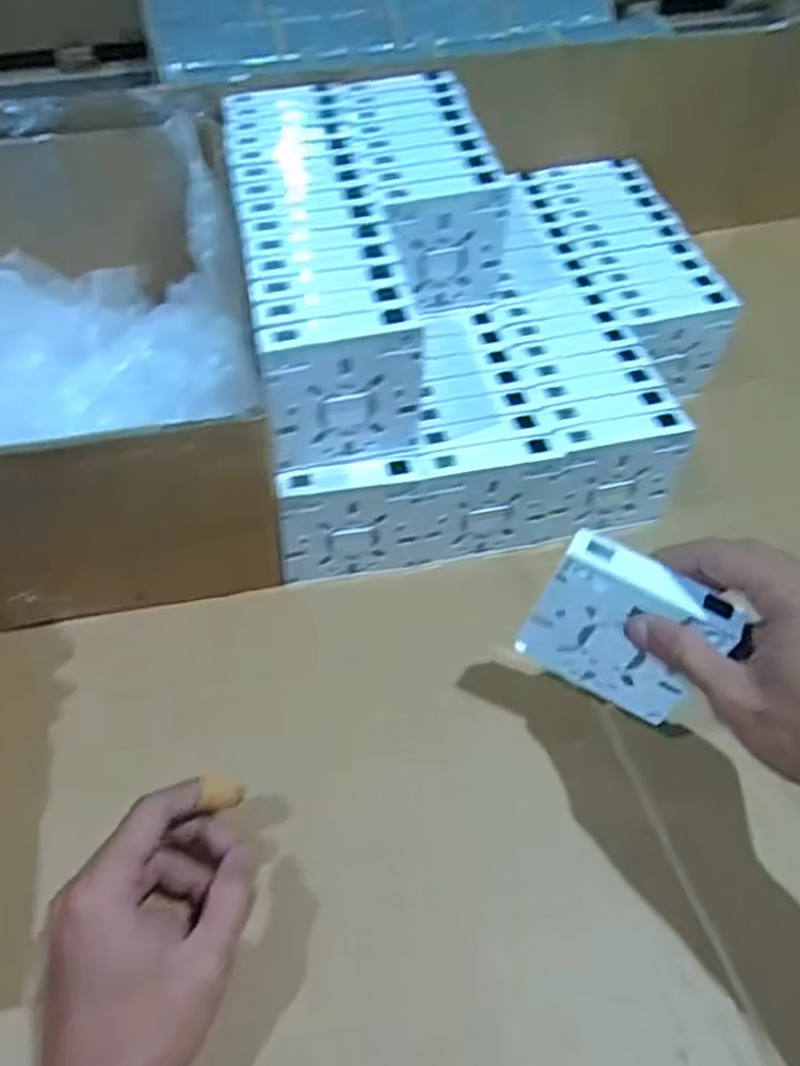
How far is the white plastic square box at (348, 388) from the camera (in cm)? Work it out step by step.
Edge pixels: (264, 397), (422, 371)
True size ≈ 9.0 cm
Size in the image = √((422 - 264)² + (397 - 371)²) = 160 px
Focal length ≈ 810 px
Depth = focal length × true size / size in the image = 810 × 9.0 / 160 = 45.6 cm
